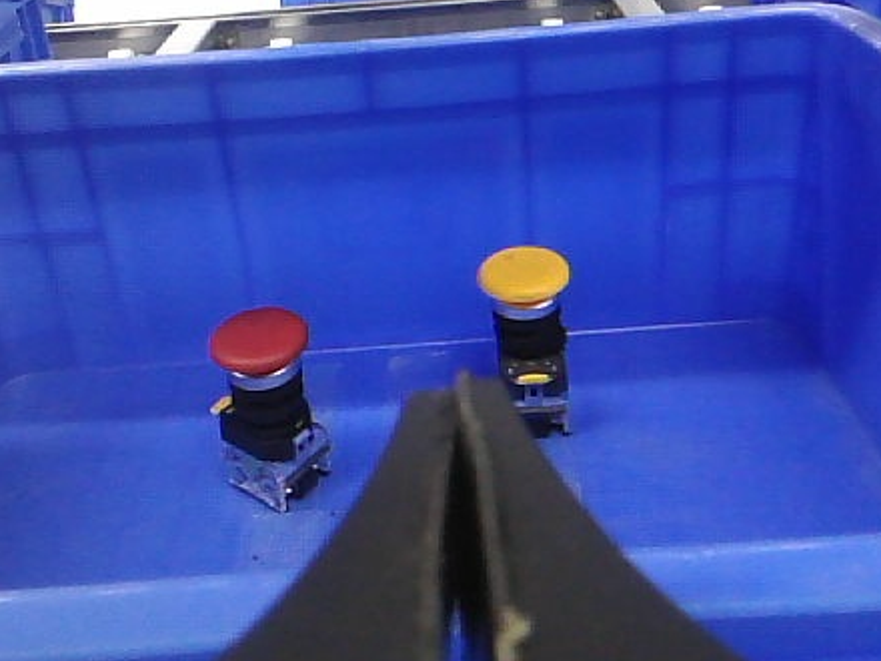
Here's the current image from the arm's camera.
- sensor-to-yellow button located at (517, 275) distance (centimeters): 39.4
- the yellow button located at (517, 275) span across (centimeters): 3.6
- width across the red button located at (255, 343) (centimeters): 3.6
